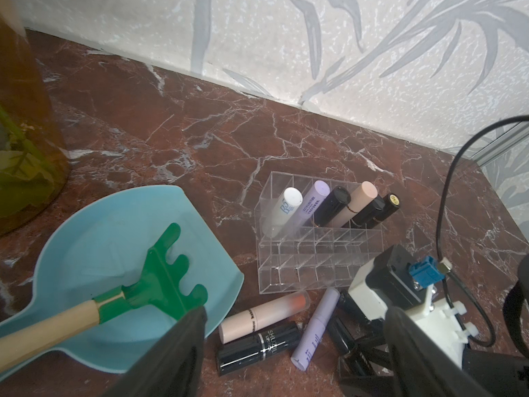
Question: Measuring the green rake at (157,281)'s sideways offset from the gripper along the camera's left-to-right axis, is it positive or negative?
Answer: negative

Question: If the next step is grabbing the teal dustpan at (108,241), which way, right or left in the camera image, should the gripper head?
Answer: left

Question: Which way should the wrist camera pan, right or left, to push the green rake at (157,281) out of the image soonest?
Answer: right

